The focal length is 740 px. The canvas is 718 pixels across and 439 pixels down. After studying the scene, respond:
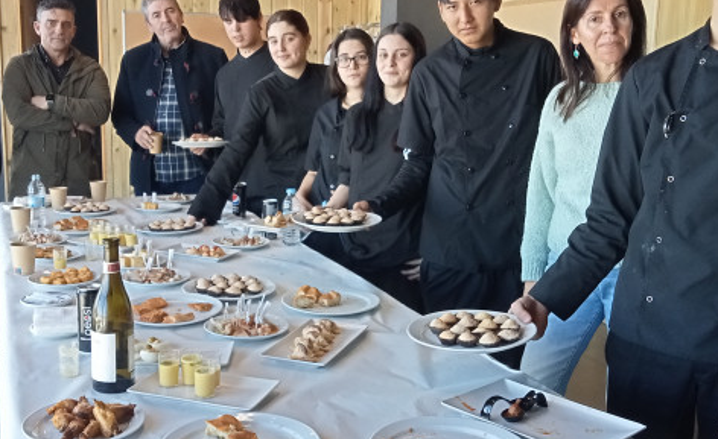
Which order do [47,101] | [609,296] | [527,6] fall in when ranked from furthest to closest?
[527,6] > [47,101] > [609,296]

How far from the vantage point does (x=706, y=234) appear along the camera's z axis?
59.6 inches

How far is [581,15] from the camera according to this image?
2099 millimetres

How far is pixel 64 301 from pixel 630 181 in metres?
1.50

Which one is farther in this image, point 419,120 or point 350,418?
point 419,120

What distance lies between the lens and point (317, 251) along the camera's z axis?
2.84 meters

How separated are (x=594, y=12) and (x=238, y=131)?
172 cm

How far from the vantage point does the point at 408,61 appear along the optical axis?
283 centimetres

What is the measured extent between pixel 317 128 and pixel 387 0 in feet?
10.9

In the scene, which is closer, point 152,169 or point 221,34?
point 152,169

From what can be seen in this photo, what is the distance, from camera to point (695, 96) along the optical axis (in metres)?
1.54

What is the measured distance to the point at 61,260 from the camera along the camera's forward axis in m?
2.35

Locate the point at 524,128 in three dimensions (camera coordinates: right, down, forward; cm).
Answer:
(54, -30, 246)

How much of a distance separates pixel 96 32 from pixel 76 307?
612 cm

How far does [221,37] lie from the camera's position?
756cm

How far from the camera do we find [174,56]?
13.5 ft

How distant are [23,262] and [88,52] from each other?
18.5 feet

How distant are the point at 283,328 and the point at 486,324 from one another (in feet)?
1.66

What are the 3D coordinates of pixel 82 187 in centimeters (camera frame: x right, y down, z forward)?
(-158, -18, 416)

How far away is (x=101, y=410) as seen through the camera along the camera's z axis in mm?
1329

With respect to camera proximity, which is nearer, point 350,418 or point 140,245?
point 350,418

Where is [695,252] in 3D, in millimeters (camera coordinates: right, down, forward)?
(667, 64, 1526)

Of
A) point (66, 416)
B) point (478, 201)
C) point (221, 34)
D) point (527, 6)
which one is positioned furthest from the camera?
point (221, 34)
